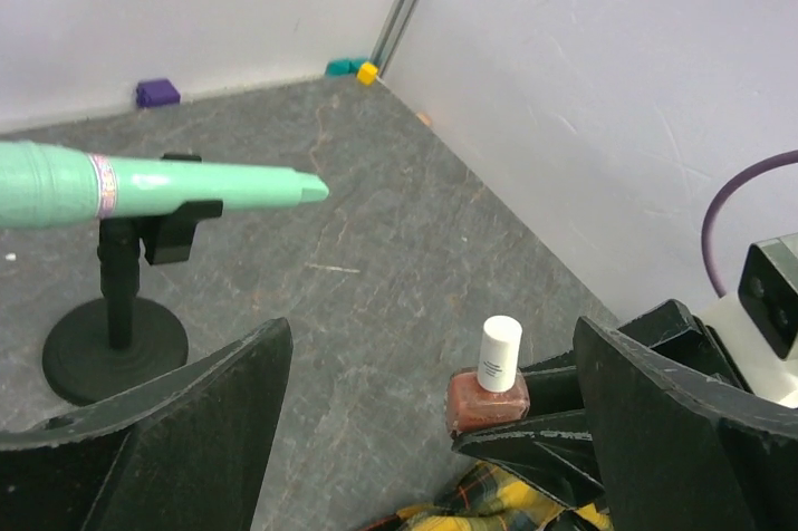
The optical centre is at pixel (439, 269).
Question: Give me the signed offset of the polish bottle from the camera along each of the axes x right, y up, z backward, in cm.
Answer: [2.2, -5.7, -21.1]

